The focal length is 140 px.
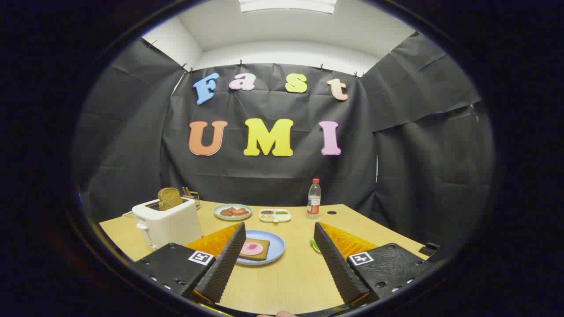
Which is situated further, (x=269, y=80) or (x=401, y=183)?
(x=269, y=80)

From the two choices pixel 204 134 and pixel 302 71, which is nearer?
pixel 204 134

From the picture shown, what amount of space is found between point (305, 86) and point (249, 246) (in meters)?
1.286

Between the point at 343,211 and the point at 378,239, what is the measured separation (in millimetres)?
414

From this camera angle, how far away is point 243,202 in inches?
37.76

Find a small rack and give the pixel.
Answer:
[192,195]

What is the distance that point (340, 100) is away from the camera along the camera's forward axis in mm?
1062

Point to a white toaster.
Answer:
(167,225)

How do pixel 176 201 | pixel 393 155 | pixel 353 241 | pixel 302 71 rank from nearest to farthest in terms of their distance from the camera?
pixel 353 241 < pixel 176 201 < pixel 393 155 < pixel 302 71

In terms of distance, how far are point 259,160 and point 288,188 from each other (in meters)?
0.307

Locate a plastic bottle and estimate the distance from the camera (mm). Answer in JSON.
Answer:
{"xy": [313, 199], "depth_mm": 656}

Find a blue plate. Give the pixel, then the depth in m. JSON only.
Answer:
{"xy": [276, 248], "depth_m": 0.357}

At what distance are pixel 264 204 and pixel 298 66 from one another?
1.422 meters

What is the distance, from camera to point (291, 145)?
40.74 inches

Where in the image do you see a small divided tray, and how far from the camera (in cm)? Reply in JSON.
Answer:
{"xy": [275, 215], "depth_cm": 67.0}

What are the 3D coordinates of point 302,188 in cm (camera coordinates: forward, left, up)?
(102.0, -11.9, -22.5)

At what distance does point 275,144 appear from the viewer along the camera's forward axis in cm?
102.5

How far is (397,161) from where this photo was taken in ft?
2.630

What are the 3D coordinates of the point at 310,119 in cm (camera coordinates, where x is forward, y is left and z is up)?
(105.4, -19.3, 37.6)

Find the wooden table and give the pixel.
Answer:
[291, 281]

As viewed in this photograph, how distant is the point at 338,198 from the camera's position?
1051 millimetres

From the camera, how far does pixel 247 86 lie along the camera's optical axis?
100.1cm

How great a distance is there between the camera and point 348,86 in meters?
1.060
